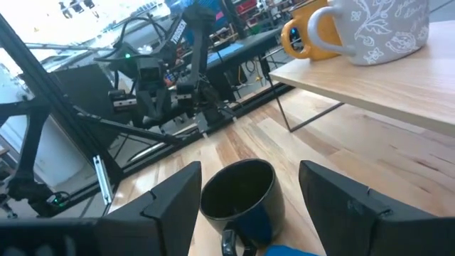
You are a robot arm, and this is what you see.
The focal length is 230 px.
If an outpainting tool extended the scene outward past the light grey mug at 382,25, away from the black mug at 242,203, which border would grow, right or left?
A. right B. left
A
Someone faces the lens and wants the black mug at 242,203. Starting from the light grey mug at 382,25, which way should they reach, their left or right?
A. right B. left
A
